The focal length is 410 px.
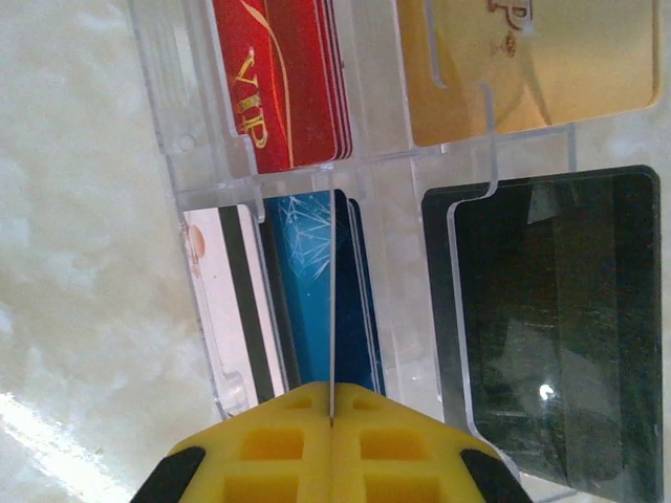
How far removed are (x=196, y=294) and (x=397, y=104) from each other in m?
0.12

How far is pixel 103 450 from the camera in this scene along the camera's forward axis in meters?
0.17

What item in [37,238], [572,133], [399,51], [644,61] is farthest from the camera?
[572,133]

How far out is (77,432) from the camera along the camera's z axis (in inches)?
6.60

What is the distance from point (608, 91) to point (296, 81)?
74mm

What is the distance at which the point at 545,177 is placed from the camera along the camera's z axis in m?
0.10

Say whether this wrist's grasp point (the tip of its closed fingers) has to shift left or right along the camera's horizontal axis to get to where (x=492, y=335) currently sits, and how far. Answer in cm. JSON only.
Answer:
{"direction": "right", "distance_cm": 4.4}

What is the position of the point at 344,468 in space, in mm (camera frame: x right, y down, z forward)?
(2, 31, 58)

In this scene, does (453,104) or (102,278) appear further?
(102,278)

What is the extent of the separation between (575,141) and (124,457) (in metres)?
0.27

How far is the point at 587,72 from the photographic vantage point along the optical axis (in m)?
0.09

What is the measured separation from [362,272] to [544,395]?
58mm

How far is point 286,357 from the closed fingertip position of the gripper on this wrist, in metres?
0.04

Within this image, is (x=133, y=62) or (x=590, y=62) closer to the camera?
(x=590, y=62)

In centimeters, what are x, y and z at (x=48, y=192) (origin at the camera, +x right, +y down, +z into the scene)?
(-10.6, -2.4, 15.4)

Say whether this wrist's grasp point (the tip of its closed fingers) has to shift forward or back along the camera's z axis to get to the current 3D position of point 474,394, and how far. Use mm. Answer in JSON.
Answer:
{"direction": "forward", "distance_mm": 25}

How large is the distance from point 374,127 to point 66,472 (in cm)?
19.7

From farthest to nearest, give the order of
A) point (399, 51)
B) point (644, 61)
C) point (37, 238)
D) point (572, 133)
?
point (572, 133)
point (37, 238)
point (399, 51)
point (644, 61)

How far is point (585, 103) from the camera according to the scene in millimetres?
91

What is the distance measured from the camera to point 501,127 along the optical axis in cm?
9.9

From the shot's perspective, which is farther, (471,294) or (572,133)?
(572,133)

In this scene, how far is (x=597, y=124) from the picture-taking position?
0.22 metres

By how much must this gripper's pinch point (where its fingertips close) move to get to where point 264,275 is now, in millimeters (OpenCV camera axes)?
(-21, -28, 37)

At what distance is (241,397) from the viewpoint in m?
0.16

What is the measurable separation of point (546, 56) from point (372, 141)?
0.10 meters

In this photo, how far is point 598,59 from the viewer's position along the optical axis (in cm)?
8.9

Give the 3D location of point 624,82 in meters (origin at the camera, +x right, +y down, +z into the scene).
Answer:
(0.063, -0.037, 0.087)
